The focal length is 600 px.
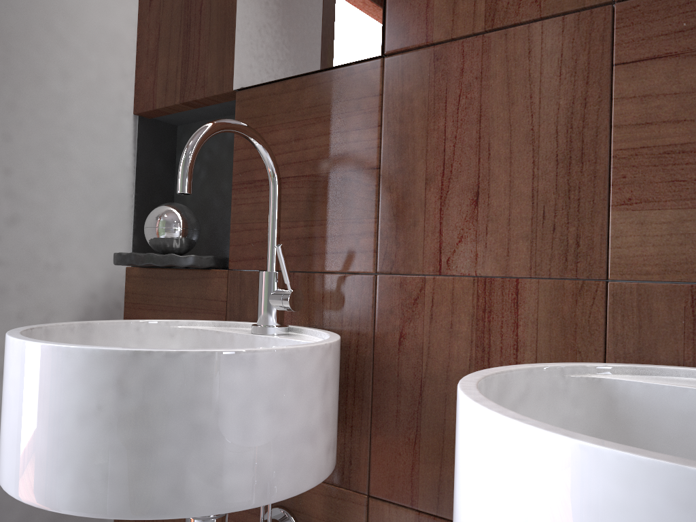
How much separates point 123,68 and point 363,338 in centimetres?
79

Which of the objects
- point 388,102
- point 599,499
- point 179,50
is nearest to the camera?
point 599,499

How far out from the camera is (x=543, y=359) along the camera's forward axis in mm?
719

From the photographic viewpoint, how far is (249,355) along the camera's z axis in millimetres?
627

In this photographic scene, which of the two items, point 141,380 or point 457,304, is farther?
point 457,304

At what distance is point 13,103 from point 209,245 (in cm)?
44

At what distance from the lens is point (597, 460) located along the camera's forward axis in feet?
0.96

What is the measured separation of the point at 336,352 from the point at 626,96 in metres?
0.45

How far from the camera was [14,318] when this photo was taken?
1.08 m

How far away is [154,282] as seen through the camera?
1189mm

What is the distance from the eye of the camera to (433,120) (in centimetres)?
82

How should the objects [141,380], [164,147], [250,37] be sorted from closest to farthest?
[141,380], [250,37], [164,147]

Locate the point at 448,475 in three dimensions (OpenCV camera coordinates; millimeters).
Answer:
(131, 280, 787)

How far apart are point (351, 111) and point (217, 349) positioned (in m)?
0.45

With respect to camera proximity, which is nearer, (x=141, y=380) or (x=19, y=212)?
(x=141, y=380)

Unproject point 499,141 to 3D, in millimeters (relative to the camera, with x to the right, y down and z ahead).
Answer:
(192, -151, 765)

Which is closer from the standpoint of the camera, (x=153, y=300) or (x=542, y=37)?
(x=542, y=37)

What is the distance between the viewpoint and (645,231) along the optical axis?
2.16ft

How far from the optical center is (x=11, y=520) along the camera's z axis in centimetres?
107

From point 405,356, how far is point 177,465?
1.15 feet

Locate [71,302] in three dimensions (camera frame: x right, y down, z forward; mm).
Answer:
(-532, 80, 1158)

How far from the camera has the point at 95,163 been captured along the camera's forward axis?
1196 millimetres

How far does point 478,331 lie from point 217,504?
0.37 m
